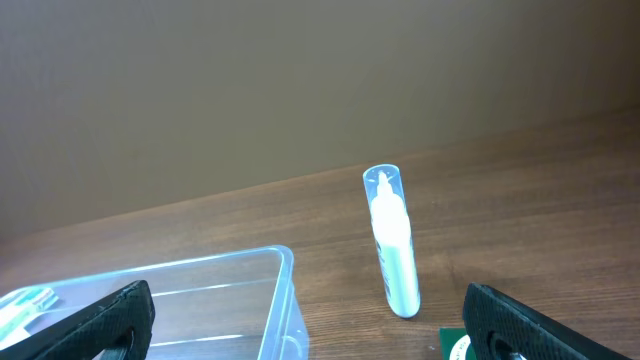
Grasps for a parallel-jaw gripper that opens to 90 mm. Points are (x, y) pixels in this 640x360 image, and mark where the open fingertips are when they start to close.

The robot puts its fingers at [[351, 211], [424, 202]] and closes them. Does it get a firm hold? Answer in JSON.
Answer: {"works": true}

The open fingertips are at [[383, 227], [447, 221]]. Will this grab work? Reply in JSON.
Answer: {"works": false, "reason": "misses"}

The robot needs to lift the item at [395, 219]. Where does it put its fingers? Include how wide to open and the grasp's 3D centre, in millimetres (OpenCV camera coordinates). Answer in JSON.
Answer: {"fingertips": [[356, 212], [419, 204]], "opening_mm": 51, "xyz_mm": [58, 25, 268]}

